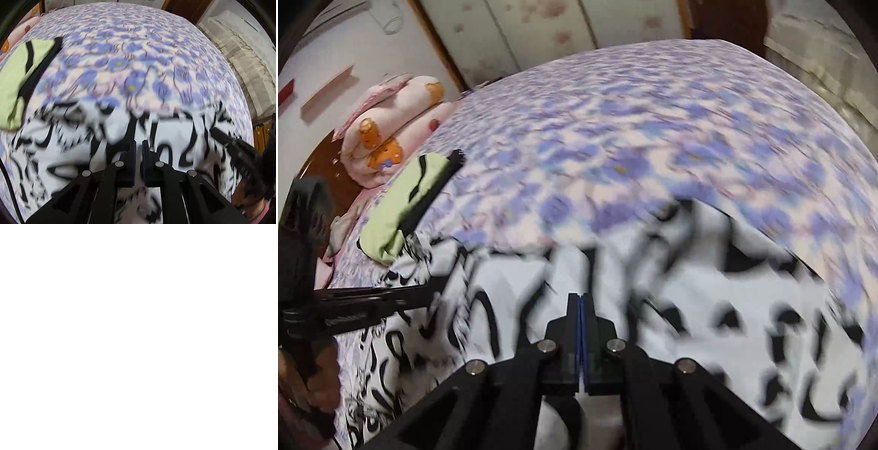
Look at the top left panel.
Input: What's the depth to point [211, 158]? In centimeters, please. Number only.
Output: 17.4
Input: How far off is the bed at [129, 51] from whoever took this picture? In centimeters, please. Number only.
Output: 23.1
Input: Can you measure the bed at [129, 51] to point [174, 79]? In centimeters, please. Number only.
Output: 13.1
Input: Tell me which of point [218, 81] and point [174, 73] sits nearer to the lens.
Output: point [174, 73]
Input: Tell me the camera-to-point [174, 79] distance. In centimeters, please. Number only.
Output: 22.5
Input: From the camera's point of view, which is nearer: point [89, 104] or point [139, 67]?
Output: point [89, 104]
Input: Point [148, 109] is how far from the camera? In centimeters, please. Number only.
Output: 18.5
